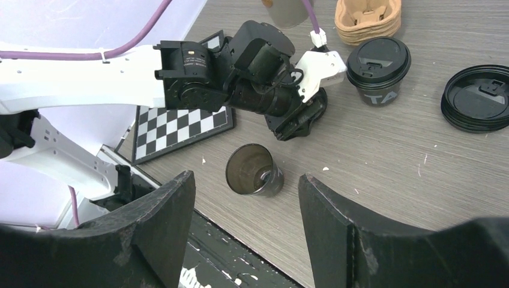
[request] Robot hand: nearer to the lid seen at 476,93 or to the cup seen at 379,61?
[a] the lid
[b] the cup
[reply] b
